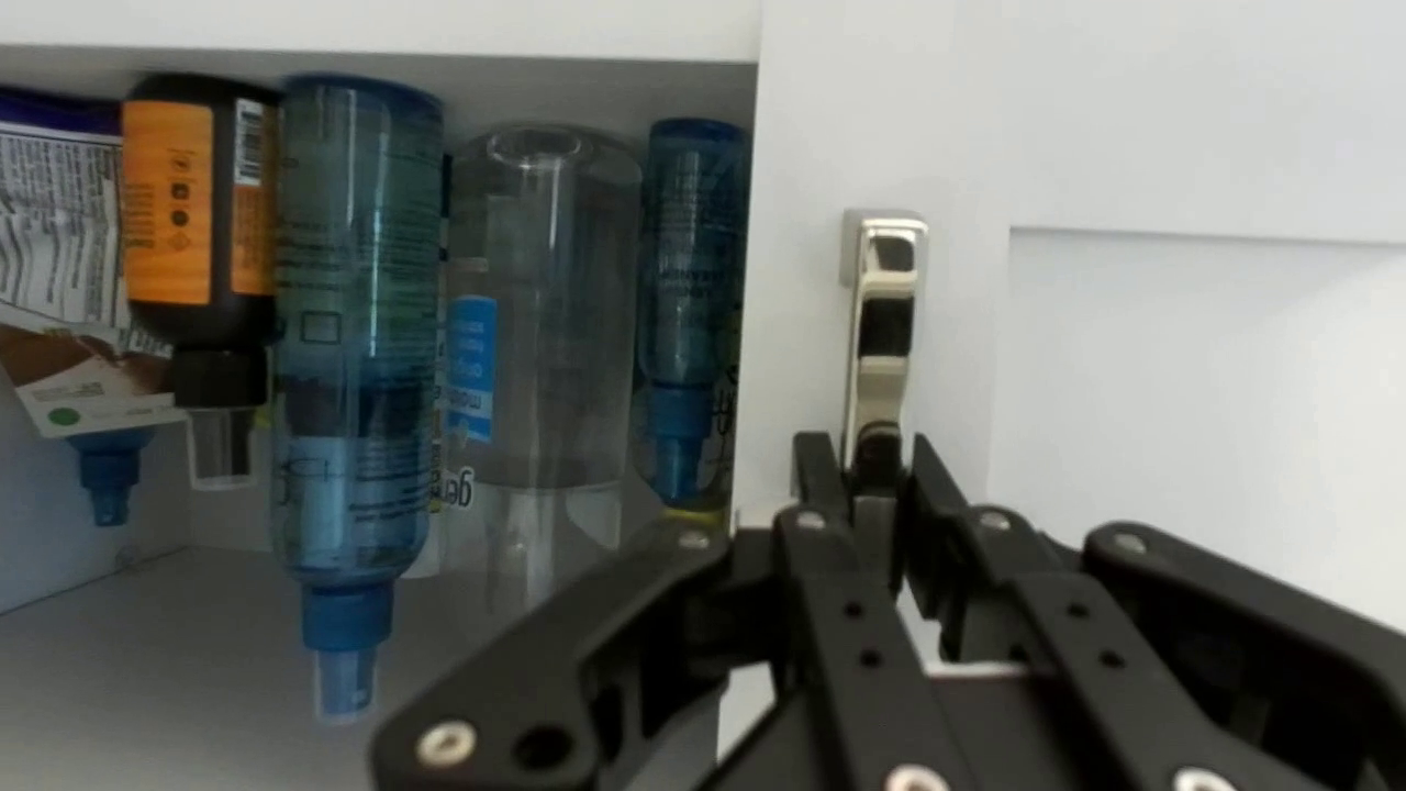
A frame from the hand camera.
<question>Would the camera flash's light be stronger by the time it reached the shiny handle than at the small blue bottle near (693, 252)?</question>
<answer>yes</answer>
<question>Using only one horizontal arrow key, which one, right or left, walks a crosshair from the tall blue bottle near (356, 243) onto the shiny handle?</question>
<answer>right</answer>
